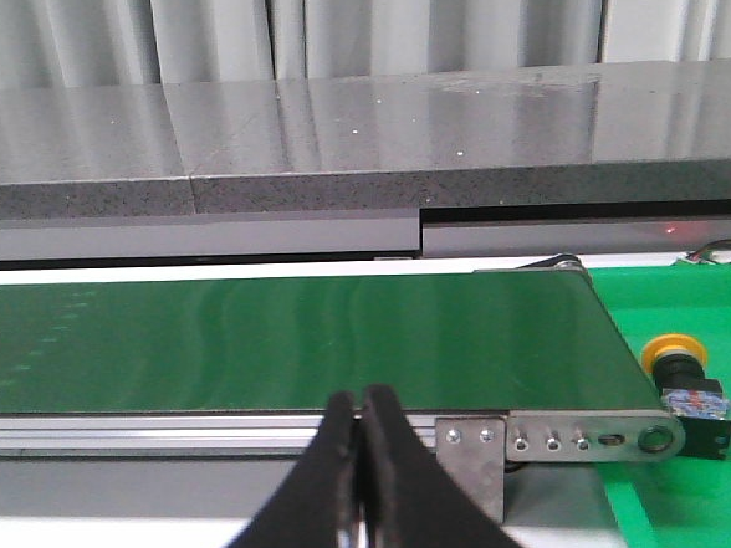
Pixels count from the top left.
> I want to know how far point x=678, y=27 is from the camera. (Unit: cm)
Approx. 106.7 centimetres.
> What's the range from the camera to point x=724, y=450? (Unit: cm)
Approx. 34.7 centimetres.
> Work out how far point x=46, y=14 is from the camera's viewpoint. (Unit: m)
Approx. 1.180 metres.
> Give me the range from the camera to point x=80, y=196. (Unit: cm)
Approx. 59.7 centimetres.
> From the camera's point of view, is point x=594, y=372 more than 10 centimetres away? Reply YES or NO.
YES.
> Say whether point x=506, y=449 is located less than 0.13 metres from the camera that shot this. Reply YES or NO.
NO.
